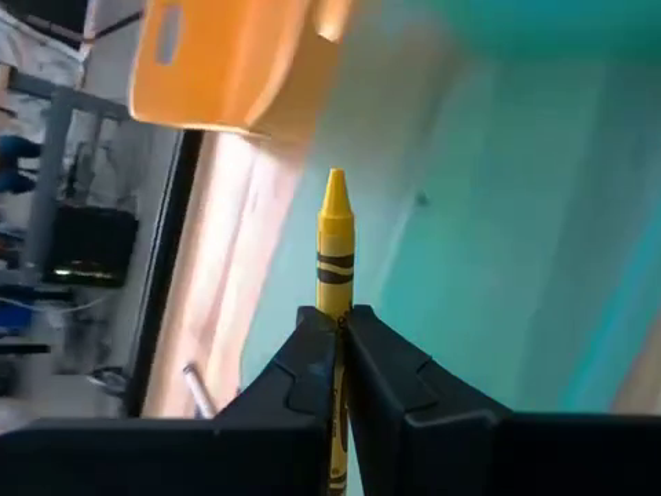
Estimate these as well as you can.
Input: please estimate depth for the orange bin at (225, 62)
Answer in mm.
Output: About 367 mm.
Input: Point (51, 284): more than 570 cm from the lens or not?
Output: no
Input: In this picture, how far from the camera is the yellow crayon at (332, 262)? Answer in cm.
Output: Looks like 9.8 cm.
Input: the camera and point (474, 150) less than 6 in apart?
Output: no
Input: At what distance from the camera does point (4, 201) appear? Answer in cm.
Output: It's roughly 273.9 cm from the lens.
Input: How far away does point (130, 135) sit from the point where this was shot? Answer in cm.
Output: The depth is 292.1 cm.
